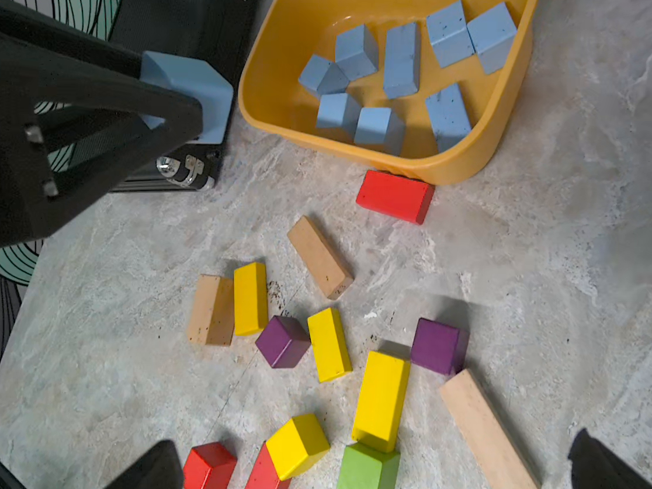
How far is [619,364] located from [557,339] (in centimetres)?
3.5

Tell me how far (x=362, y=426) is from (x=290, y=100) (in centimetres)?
29.9

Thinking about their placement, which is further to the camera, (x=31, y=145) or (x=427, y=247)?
(x=427, y=247)

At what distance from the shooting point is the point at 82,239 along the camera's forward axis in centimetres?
58.9

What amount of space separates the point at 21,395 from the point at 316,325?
481 mm

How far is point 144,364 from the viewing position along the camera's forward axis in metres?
0.456

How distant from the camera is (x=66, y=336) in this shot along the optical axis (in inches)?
21.69

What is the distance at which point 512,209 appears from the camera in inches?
10.89

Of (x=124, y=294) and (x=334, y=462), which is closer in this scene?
(x=334, y=462)

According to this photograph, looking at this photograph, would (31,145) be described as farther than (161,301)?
No

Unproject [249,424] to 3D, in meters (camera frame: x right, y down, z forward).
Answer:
(-0.065, 0.148, 0.360)

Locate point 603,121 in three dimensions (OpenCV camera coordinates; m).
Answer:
(0.195, -0.080, 0.256)

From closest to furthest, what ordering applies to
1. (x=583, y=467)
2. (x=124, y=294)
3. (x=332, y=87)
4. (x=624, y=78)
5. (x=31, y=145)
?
(x=583, y=467) < (x=31, y=145) < (x=624, y=78) < (x=332, y=87) < (x=124, y=294)

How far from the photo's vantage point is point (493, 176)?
0.952ft

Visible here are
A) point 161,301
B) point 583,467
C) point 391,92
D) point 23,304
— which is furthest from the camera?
point 23,304

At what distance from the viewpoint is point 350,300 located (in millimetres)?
333

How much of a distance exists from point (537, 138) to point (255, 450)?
0.331 meters

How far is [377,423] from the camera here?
0.921 feet

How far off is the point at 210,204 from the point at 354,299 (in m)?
0.220

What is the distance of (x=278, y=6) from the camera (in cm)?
37.7

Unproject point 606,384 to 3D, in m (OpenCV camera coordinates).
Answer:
(0.171, 0.079, 0.224)

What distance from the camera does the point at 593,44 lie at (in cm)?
27.1

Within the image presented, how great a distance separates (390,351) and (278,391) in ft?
0.365
